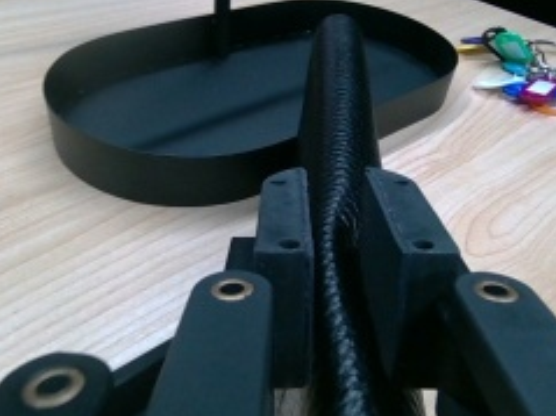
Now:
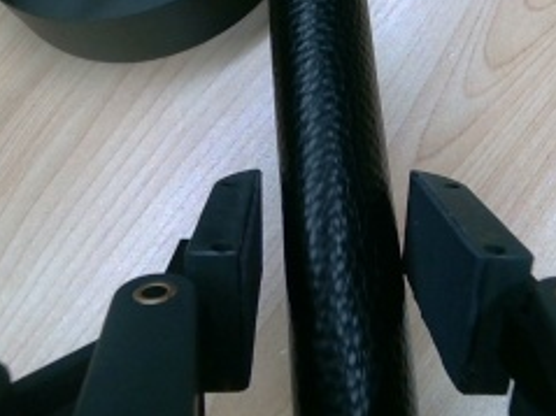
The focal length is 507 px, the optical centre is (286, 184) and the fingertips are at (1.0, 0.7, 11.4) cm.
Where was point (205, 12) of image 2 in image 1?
[221, 180]
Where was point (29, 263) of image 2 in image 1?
out of view
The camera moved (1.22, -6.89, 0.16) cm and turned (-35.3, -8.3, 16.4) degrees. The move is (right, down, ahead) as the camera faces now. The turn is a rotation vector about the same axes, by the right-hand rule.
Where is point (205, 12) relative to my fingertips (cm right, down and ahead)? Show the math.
In image 1: (221, 180)
Lens distortion: small
With the camera's turn undone = (221, 180) rotated by (35.3, 8.3, -16.4) degrees = (240, -161)
Shift in y = -161 - 12 = -173 px
Pixels from centre = -161 - 184 = -345 px
Depth = (focal length * move down - pixels from centre * move ahead) / shift = (507 * (-6.89) - (-345) * 0.16) / (-173) = (-3493.23 - (-55.2)) / (-173) = -3438.03 / (-173) = 19.9 cm
Right of the camera = (x - centre x) * depth / focal length = (205 - 286) * 19.9 / 507 = -3.2 cm
Down from the camera = (y - centre y) * depth / focal length = (12 - 184) * 19.9 / 507 = -6.8 cm
Offset = (right, down, depth) - fingertips = (-3.2, -6.8, 19.9) - (1.0, 0.7, 11.4) = (-4.2, -7.5, 8.5) cm
Between the fingers? no
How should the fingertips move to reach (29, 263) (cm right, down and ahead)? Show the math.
In image 1: out of view, so can't triangulate
Depth ~ 19.8 cm
Right of the camera = (x - centre x) * depth / focal length = (29 - 286) * 19.8 / 507 = -10.0 cm
Down from the camera = (y - centre y) * depth / focal length = (263 - 184) * 19.8 / 507 = 3.1 cm
Offset = (right, down, depth) - fingertips = (-10.0, 3.1, 19.8) - (1.0, 0.7, 11.4) = (-11.0, 2.4, 8.4) cm
Between the fingers? no
